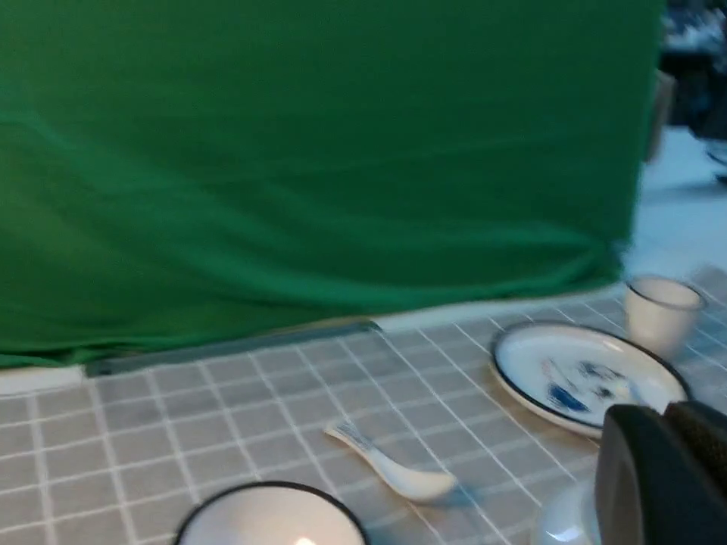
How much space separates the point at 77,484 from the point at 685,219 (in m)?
0.99

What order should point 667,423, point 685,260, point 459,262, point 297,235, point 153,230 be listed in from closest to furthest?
point 667,423 → point 153,230 → point 297,235 → point 459,262 → point 685,260

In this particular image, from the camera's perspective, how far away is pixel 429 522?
49.1cm

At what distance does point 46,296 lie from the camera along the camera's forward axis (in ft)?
2.01

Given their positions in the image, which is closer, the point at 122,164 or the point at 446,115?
the point at 122,164

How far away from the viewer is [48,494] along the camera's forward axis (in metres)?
0.49

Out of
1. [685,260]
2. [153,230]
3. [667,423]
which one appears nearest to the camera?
[667,423]

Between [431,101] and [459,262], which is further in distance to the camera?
[459,262]

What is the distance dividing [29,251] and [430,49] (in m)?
0.41

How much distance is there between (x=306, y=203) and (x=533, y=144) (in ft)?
0.93

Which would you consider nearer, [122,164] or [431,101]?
[122,164]

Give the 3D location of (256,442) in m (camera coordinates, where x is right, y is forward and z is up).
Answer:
(-0.086, 0.553, -0.137)

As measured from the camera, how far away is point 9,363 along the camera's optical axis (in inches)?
24.01

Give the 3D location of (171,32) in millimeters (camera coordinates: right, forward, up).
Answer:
(-157, 572, 197)

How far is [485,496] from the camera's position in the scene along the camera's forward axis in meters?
0.52

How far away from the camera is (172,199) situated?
0.63 m

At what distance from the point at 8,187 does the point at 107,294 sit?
0.12 m

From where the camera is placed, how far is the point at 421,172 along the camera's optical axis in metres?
0.73

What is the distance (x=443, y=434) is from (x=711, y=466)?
1.646ft

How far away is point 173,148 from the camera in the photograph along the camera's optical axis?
1.999 ft

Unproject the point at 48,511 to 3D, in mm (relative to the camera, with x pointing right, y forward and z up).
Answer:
(-214, 474, -163)

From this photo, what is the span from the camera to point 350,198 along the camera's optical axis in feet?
2.32

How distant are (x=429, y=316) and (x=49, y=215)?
1.290 ft
